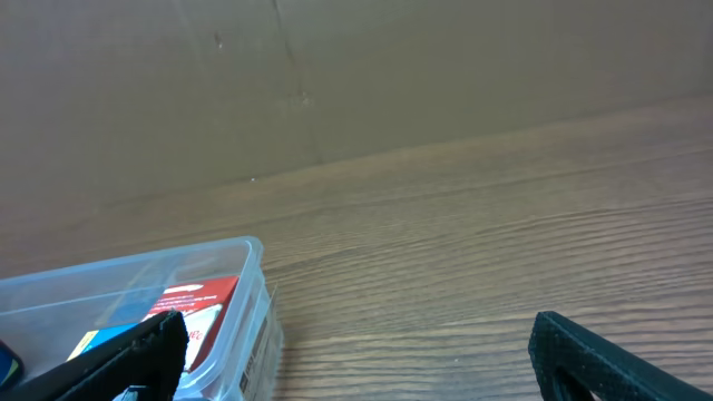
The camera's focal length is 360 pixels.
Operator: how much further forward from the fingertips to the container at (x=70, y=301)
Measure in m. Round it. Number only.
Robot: 0.18
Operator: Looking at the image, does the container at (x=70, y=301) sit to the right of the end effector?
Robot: no
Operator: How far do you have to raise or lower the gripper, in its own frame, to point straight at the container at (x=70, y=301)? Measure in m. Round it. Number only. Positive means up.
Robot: -0.15
